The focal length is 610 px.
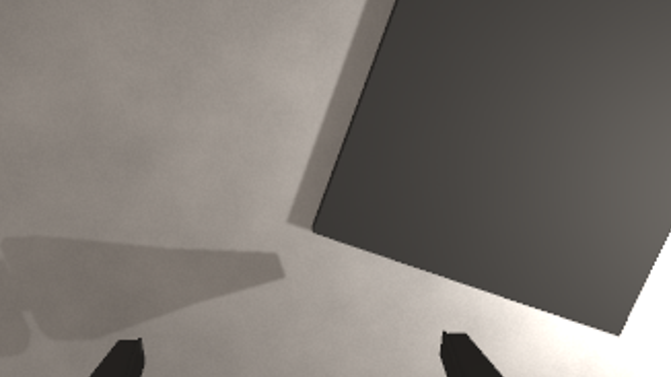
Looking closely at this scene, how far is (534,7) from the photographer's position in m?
0.174

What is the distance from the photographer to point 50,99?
17.3cm

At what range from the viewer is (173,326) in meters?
0.189

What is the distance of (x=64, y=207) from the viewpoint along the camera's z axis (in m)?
0.179

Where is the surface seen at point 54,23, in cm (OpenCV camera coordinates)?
(-8.0, -4.7, 17.0)

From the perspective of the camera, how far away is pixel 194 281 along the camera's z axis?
0.187 m

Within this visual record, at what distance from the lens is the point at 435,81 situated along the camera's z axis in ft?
0.575

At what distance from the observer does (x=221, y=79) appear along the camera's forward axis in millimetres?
177

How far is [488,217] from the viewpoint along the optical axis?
184mm

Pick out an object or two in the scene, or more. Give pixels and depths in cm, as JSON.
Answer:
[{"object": "tile", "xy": [536, 112], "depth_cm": 17.9}]
